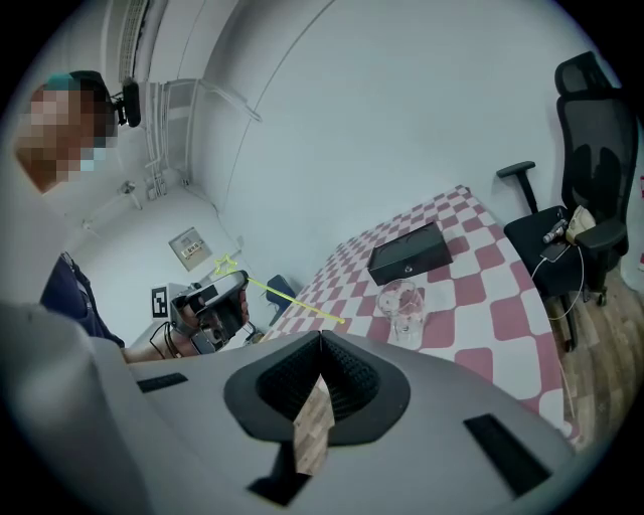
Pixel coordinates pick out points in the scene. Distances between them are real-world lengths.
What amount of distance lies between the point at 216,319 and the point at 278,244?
163.1cm

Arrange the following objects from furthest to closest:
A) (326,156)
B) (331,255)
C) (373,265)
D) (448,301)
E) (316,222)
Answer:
(316,222) → (331,255) → (326,156) → (373,265) → (448,301)

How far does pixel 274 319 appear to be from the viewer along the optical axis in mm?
1936

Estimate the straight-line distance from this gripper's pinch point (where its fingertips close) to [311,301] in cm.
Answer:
67.9

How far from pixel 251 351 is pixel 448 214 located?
750 mm

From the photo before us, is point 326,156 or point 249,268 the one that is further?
point 249,268

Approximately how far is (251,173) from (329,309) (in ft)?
4.93

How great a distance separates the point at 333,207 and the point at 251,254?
5.883 ft

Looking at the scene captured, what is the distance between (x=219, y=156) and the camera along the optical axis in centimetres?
141.9

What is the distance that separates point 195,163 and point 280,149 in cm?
183.2

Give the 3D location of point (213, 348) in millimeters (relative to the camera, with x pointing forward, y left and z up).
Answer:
(207, 187, -161)

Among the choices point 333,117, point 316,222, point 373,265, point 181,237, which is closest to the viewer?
point 373,265

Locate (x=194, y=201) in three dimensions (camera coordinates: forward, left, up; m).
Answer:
(2.019, 2.118, 0.907)

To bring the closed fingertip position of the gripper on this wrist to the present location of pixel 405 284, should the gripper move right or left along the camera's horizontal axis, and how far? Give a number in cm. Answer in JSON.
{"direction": "right", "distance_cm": 19.3}

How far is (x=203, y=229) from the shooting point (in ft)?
6.70

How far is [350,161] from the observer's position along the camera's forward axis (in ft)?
2.87

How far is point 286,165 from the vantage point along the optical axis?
1.12 metres

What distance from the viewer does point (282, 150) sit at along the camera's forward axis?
105.0 cm

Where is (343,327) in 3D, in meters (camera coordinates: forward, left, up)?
(0.442, -0.067, -0.221)

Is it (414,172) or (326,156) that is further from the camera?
(326,156)

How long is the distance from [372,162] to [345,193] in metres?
0.29

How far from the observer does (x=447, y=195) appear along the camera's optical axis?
634 mm

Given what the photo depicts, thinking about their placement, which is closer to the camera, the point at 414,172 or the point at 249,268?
the point at 414,172

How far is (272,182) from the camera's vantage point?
129.5 cm

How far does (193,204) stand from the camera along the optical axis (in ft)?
6.56

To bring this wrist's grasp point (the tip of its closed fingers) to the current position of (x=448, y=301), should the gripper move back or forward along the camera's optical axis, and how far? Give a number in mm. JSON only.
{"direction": "forward", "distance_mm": 162}

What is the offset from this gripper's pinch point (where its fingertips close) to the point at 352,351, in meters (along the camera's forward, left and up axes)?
(-0.032, -0.024, 0.000)
